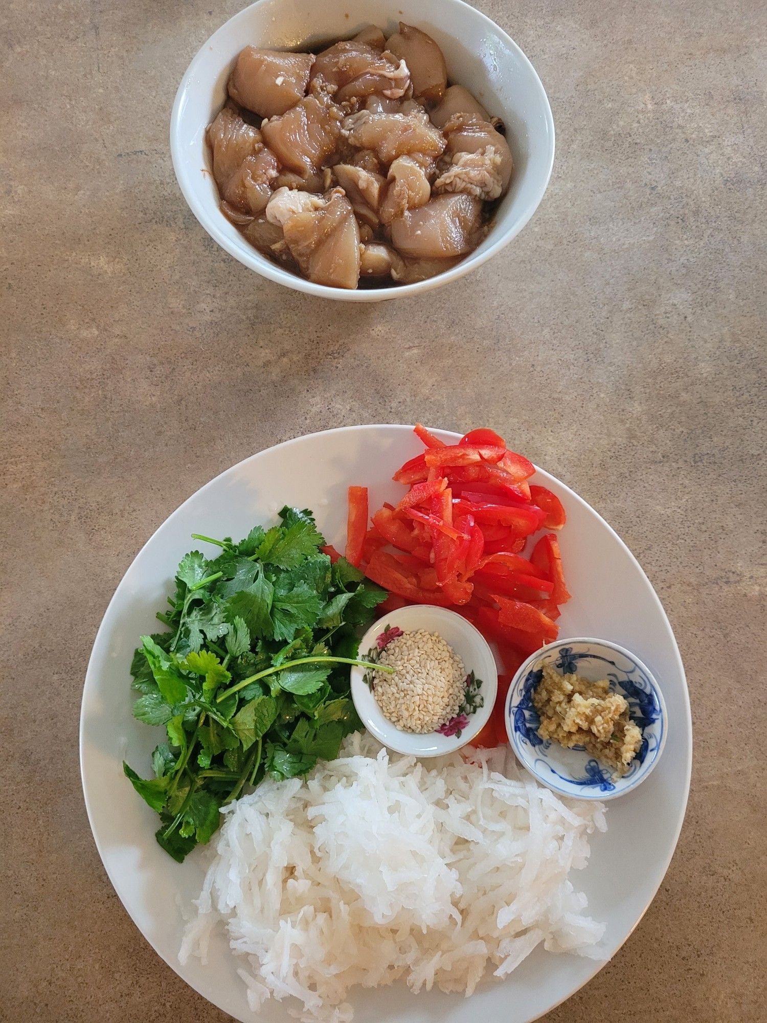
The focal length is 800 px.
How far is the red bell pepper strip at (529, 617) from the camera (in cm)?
35.8
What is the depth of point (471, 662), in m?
0.364
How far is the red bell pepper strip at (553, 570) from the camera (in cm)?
36.7
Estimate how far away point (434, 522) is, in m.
0.343
